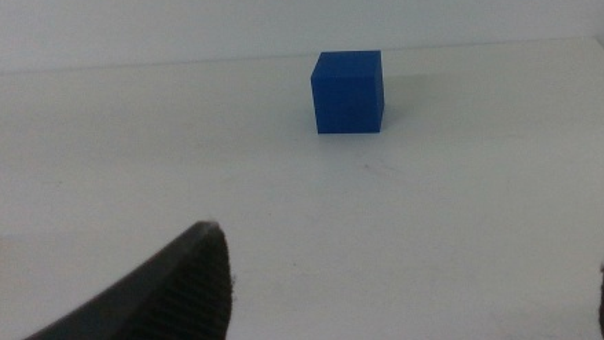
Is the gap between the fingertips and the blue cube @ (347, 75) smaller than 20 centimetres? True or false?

False

